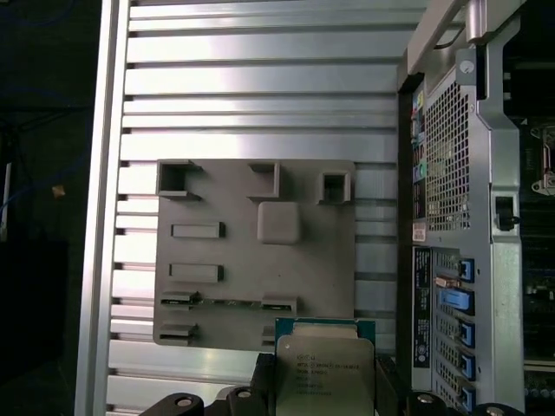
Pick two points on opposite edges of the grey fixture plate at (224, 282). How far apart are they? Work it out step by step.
Real size ≈ 21.6 cm
Edges: (157, 254), (354, 255)
Apparent size = √((354 − 157)² + (255 − 254)²) = 197 px
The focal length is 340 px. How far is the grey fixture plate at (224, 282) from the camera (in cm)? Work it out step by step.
Distance from the camera = focal length × real size / apparent size = 340 × 21.6 / 197 = 37.3 cm
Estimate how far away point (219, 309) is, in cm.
37.1
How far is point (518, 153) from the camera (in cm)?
19.8
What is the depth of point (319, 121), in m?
0.381
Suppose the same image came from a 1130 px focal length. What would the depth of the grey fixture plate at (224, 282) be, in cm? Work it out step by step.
Distance from the camera = focal length × real size / apparent size = 1130 × 21.6 / 197 = 123.9 cm
